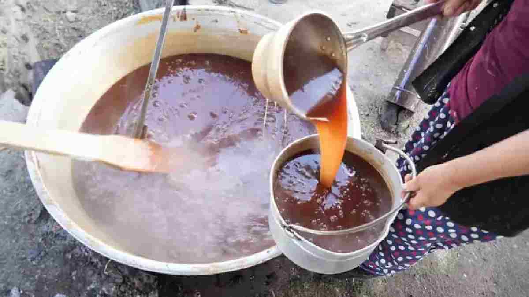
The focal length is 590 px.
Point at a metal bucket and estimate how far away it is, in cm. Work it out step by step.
Location: (100, 77)
Opposite edges: (60, 222), (200, 5)
Size in pixels = √((200 − 60)² + (222 − 5)²) = 258 px
Physical size ≈ 70.5 cm
Distance = focal length × physical size / size in pixels = 590 × 70.5 / 258 = 161.2 cm
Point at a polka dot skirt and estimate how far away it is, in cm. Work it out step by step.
Location: (423, 220)
Opposite edges: (404, 269), (446, 93)
Size in pixels = √((446 − 404)² + (269 − 93)²) = 181 px
Physical size ≈ 39.6 cm
Distance = focal length × physical size / size in pixels = 590 × 39.6 / 181 = 129.1 cm
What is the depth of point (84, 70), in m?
1.583
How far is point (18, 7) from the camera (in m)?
1.877
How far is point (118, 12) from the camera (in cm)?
218.9
